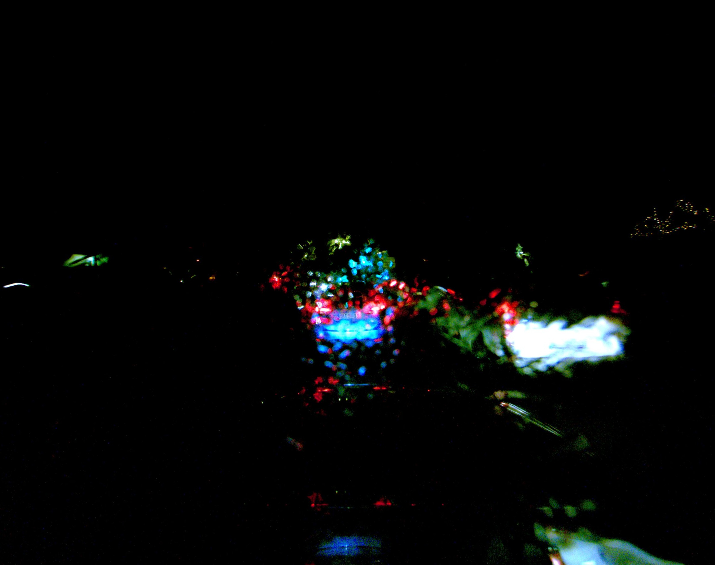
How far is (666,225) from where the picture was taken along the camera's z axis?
44.8ft

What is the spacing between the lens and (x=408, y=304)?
50.1ft

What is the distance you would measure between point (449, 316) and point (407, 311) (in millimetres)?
9312

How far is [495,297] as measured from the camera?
3903mm

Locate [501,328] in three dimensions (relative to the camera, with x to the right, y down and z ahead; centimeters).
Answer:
(190, 64, 366)

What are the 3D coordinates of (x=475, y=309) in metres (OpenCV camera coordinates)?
(1.83, 0.46, 4.32)

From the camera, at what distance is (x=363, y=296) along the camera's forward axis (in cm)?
543

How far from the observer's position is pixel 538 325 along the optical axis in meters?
3.57

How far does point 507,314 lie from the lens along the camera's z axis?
3.69m

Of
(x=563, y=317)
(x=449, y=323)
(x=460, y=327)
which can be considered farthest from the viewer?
(x=449, y=323)

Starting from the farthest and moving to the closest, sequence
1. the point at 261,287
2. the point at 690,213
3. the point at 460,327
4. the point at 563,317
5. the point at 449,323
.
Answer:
1. the point at 261,287
2. the point at 690,213
3. the point at 449,323
4. the point at 460,327
5. the point at 563,317

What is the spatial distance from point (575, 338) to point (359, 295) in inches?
136

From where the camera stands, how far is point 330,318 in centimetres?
539

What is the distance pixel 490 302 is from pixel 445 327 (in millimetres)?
2365

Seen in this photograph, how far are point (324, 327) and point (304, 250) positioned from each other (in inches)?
361

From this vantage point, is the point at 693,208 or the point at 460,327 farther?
the point at 693,208

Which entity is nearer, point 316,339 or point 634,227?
point 316,339

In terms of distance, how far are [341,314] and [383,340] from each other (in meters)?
0.99

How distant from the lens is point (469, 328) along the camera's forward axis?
4793 mm

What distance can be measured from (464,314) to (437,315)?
76.8 inches

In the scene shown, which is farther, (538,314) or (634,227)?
(634,227)

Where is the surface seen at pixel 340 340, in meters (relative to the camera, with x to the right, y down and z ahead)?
(-0.44, 1.17, 5.29)

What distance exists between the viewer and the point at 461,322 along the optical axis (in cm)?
510
